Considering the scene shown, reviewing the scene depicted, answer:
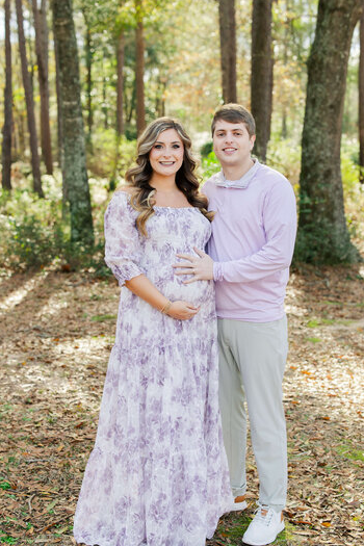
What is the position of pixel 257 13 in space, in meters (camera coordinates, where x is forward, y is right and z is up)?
(10.95, 1.36, 4.70)

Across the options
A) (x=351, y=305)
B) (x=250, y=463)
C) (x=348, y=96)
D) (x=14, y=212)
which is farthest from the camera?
(x=348, y=96)

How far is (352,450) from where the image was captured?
14.6ft

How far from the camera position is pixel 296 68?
28.1 meters

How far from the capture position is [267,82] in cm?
1136

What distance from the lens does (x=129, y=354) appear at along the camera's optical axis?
10.5 ft

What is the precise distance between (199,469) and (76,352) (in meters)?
3.75

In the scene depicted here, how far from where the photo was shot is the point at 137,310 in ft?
10.6

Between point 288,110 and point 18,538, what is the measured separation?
38.7 m

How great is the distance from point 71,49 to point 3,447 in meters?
8.14

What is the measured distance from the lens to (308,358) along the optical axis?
21.6 ft

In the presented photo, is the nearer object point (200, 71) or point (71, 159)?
point (71, 159)

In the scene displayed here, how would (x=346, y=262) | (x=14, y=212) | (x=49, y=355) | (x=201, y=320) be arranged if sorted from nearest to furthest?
(x=201, y=320) → (x=49, y=355) → (x=346, y=262) → (x=14, y=212)

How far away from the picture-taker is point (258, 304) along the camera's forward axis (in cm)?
324

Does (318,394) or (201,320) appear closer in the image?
(201,320)

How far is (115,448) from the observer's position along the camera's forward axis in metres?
3.25

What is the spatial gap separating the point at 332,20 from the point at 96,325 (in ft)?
20.9

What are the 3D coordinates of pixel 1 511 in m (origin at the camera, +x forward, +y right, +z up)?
(3.62, -1.10, -1.45)

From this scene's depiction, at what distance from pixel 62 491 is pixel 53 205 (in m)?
9.77

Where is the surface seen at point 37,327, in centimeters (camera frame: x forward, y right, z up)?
(769, -185, -69)

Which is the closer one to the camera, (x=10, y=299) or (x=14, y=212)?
(x=10, y=299)

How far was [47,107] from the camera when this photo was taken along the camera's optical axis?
20842 millimetres

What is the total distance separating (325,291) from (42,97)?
14.2 meters
